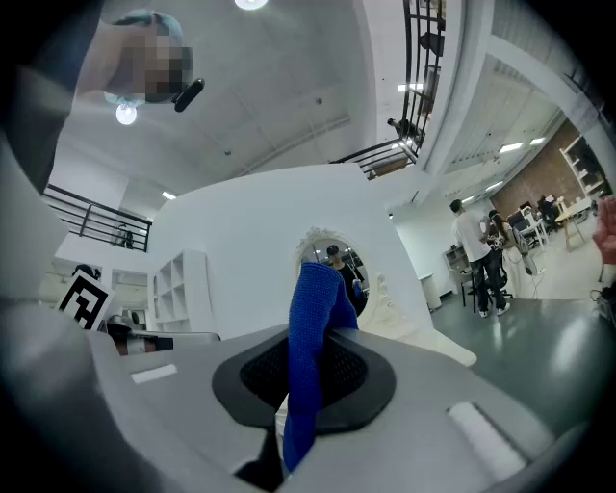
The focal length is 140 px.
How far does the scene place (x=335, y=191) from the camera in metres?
1.04

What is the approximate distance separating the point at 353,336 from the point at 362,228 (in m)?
0.92

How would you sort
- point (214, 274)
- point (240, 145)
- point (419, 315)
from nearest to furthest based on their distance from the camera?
point (419, 315)
point (214, 274)
point (240, 145)

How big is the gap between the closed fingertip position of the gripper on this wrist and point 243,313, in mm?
1183

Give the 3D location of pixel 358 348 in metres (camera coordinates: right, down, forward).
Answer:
(0.027, 0.052, 0.066)

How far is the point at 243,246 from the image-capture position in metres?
1.22

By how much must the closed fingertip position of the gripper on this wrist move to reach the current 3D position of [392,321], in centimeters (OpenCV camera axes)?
(48.6, 35.2, 60.4)

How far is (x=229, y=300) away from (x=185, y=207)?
5.918ft

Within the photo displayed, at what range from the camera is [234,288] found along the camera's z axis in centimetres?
115.4

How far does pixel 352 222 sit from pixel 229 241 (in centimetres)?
110.6

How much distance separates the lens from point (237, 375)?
43 mm

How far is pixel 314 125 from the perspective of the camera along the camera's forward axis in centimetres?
362.3

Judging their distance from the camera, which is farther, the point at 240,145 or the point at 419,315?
the point at 240,145

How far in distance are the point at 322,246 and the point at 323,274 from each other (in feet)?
3.02

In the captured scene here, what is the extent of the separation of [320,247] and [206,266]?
3.957 ft

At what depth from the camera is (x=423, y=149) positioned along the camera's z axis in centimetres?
188.1

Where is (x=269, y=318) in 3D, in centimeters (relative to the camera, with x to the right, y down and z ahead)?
(-27.4, 49.9, 98.8)

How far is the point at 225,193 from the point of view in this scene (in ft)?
4.92

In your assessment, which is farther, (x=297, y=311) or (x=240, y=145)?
(x=240, y=145)

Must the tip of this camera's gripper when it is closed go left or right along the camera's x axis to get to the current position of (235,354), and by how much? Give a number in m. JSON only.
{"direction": "left", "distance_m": 0.027}

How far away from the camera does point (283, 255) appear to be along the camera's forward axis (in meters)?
1.06

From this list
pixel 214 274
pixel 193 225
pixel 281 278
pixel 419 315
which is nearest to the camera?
pixel 419 315

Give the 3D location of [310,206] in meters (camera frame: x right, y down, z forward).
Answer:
(0.021, -0.327, 1.077)

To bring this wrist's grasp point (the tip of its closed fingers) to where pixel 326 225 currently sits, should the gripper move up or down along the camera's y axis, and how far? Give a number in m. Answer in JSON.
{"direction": "up", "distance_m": 0.219}

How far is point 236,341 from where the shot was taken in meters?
0.07

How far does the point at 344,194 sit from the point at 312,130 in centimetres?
426.4

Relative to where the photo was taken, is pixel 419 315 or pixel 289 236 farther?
pixel 289 236
